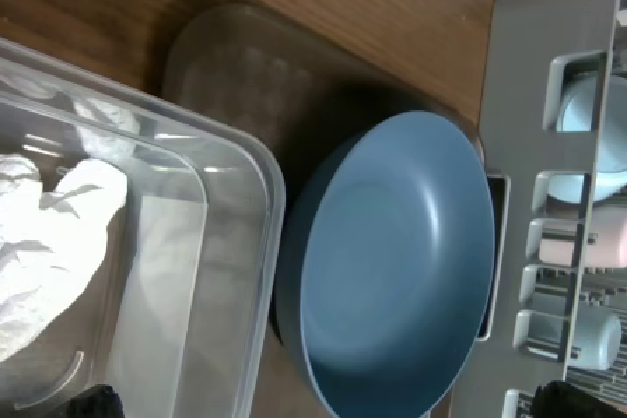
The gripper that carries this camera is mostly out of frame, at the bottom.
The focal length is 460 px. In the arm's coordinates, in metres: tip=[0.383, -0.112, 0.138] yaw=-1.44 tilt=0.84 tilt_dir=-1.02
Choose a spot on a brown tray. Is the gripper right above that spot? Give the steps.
Brown tray: at (258, 73)
Spot straight below the gripper: (87, 290)
Error right in the image ≈ 0.092 m
Error up in the image ≈ 0.104 m
Image right, in the arm's axes = (cos(yaw), sin(yaw)) = (cos(-1.44), sin(-1.44)) = (0.130, -0.991)
Image up, in the arm's axes = (-sin(yaw), cos(yaw)) = (0.991, 0.130)
Move = error right · image right + error up · image up = 0.092 · (0.130, -0.991) + 0.104 · (0.991, 0.130) = (0.115, -0.078) m
New position = tip + move = (0.383, -0.112) + (0.115, -0.078) = (0.498, -0.190) m
Length of the move = √(0.115² + (-0.078)²) = 0.139 m
Lined up (within 0.02 m)? 0.139 ≥ 0.02, so no
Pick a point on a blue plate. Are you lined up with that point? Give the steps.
Blue plate: at (385, 274)
Spot straight below the gripper: (87, 290)
Error right in the image ≈ 0.205 m
Error up in the image ≈ -0.022 m (measured parallel to the ground, though from here the point appears above the landing spot)
Image right, in the arm's axes = (cos(yaw), sin(yaw)) = (cos(-1.44), sin(-1.44)) = (0.130, -0.991)
Image up, in the arm's axes = (-sin(yaw), cos(yaw)) = (0.991, 0.130)
Move = error right · image right + error up · image up = 0.205 · (0.130, -0.991) + (-0.022) · (0.991, 0.130) = (0.005, -0.206) m
New position = tip + move = (0.383, -0.112) + (0.005, -0.206) = (0.388, -0.318) m
Length of the move = √(0.005² + (-0.206)²) = 0.206 m
Lined up (within 0.02 m)? 0.206 ≥ 0.02, so no
